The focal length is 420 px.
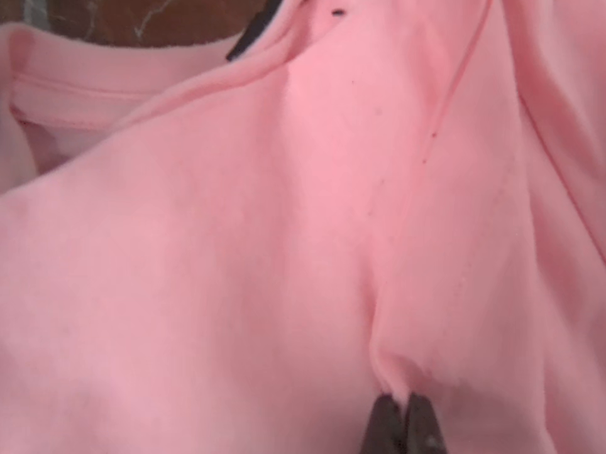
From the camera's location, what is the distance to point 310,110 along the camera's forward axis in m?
0.103

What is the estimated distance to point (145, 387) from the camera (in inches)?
3.90

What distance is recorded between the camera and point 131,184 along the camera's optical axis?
0.347ft

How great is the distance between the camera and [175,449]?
0.098 m

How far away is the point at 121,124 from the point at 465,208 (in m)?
0.086

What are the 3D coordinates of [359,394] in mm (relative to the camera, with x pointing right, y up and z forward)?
(14, -34, 99)

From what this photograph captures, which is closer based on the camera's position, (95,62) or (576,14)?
(576,14)

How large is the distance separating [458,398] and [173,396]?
60mm

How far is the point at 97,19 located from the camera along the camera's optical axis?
0.128 meters

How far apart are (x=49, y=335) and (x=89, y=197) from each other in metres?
0.027

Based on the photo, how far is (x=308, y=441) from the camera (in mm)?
99

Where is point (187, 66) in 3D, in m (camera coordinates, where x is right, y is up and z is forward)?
(-0.030, 0.041, 0.120)

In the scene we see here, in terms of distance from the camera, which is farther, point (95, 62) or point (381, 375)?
point (95, 62)

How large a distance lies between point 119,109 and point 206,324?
0.058 meters

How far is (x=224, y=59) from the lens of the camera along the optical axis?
11.9 cm

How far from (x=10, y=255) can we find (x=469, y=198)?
0.099m

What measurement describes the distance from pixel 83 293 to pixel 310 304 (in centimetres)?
4.6

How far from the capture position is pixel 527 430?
9.0 cm

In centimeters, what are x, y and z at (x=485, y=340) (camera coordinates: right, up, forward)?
(4.1, -2.4, 9.1)

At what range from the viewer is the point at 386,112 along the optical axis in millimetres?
99
